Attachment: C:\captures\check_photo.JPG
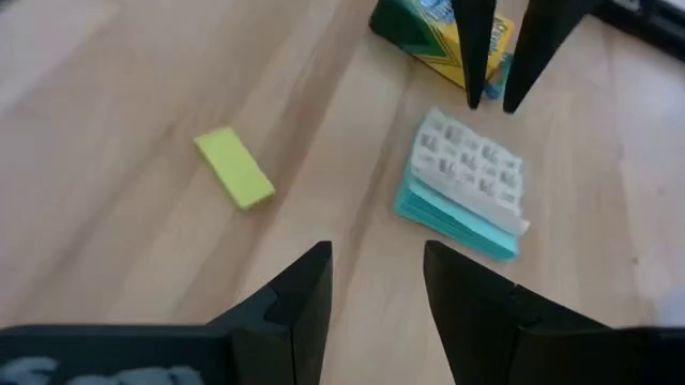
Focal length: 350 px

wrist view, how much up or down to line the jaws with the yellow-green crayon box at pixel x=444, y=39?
Move 7 cm up.
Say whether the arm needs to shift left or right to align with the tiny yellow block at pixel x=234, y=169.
It's left for the tiny yellow block at pixel x=234, y=169.
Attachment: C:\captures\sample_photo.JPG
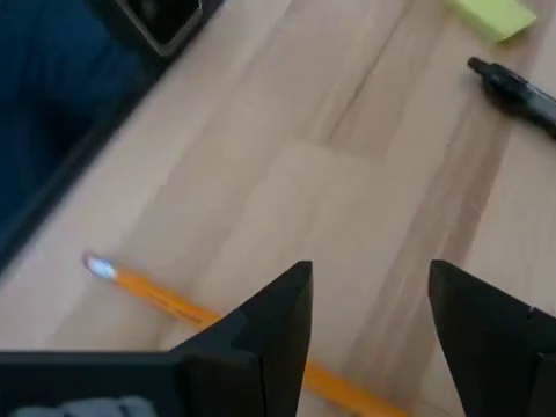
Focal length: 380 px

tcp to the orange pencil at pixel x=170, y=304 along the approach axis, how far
Looks like 3 cm.
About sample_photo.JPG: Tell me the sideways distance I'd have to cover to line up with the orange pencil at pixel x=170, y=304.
I'd say 8 cm left.
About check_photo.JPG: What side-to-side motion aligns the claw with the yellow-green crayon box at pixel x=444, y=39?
6 cm right.
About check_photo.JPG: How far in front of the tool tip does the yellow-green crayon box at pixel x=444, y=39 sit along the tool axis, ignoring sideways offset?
Roughly 17 cm.
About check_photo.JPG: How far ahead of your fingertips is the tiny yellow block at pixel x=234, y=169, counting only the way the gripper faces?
Approx. 7 cm.
